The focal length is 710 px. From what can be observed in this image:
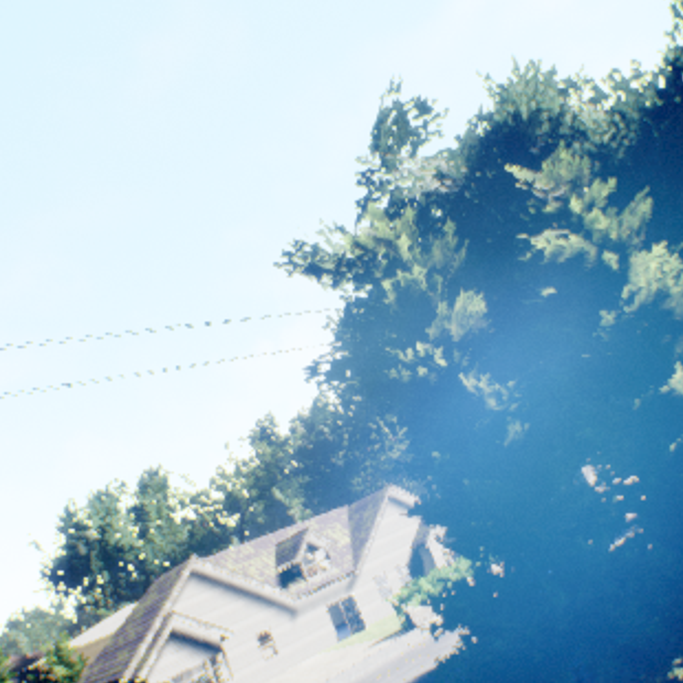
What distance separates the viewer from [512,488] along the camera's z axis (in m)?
12.7

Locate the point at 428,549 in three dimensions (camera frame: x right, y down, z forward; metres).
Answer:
(6.18, 14.33, 47.23)

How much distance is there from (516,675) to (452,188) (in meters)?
10.4

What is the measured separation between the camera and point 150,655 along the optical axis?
34.6 metres

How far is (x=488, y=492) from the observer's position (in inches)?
499

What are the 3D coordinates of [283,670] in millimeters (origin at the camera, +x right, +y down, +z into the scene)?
(-3075, 18610, 39342)

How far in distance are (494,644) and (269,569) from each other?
35030mm

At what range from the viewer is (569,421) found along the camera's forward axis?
16169 mm

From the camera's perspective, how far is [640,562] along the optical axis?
41.1 ft

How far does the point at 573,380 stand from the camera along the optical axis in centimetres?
1113

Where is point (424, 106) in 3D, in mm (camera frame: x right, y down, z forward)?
(2171, -5817, 17767)

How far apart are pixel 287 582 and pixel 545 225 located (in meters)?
35.7

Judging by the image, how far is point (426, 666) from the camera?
76.9 feet

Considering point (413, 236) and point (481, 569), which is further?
point (413, 236)

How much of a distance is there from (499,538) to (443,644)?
1477 centimetres

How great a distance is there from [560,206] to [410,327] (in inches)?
160

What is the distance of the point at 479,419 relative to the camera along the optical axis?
536 inches

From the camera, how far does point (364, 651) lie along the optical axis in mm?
33446

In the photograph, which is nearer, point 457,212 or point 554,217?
point 554,217

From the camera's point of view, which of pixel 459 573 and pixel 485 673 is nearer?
pixel 485 673

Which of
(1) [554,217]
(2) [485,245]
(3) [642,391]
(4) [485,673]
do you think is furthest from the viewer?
(2) [485,245]

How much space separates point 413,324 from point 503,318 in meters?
4.22

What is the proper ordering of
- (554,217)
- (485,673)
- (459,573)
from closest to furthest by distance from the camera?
1. (554,217)
2. (485,673)
3. (459,573)
